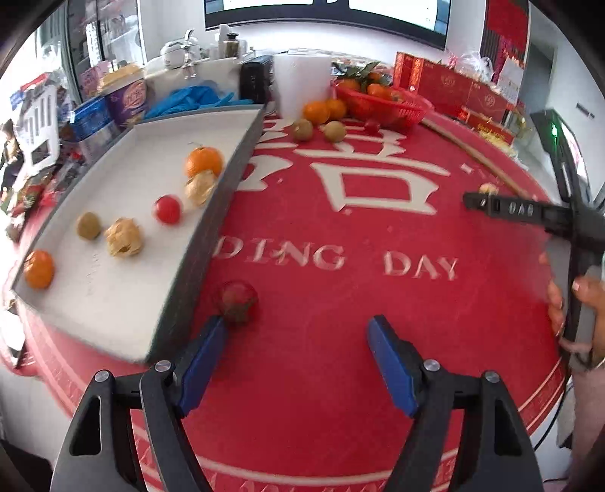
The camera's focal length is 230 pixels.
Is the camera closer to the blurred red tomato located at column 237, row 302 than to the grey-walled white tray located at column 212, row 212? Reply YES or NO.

YES

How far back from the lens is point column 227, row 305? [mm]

113mm

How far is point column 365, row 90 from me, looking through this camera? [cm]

26.3cm

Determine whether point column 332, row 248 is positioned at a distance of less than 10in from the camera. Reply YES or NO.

YES

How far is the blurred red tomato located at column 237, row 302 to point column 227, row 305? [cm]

0.6cm

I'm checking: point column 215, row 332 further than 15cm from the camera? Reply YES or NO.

NO

